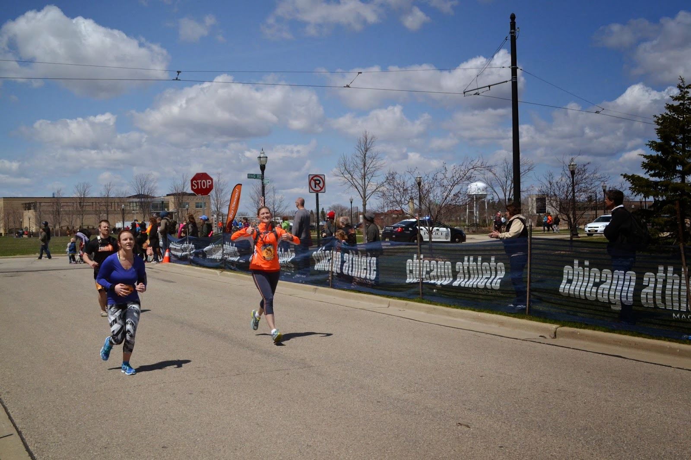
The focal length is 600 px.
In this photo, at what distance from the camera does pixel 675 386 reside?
6164mm

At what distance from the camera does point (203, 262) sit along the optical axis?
72.2ft

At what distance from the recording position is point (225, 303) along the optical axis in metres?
12.7

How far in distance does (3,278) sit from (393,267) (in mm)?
14430

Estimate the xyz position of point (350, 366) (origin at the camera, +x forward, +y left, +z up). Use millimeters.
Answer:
(7031, -58, -1610)

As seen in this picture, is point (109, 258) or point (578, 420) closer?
point (578, 420)

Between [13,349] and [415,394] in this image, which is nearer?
[415,394]

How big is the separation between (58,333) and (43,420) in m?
4.51

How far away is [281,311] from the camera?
11531 mm

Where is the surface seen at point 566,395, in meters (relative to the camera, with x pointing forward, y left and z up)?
(5.86, -2.17, -1.62)

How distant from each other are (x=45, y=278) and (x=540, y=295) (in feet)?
54.4

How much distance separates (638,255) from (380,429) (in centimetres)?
537

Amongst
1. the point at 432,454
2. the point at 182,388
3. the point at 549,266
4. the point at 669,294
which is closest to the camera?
the point at 432,454

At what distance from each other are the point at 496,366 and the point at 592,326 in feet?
8.64

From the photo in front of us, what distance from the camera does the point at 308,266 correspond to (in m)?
15.7

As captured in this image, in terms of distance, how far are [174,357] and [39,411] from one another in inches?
87.3

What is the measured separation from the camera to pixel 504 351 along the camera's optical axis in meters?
7.83

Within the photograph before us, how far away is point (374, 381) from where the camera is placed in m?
6.34

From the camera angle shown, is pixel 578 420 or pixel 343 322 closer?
pixel 578 420

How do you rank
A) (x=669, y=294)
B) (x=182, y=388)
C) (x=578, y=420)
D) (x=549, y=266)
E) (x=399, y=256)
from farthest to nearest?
1. (x=399, y=256)
2. (x=549, y=266)
3. (x=669, y=294)
4. (x=182, y=388)
5. (x=578, y=420)

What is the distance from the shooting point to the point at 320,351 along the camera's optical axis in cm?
788

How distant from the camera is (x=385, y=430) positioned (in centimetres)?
485

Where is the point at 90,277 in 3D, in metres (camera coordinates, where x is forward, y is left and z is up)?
(19.80, 8.46, -1.57)
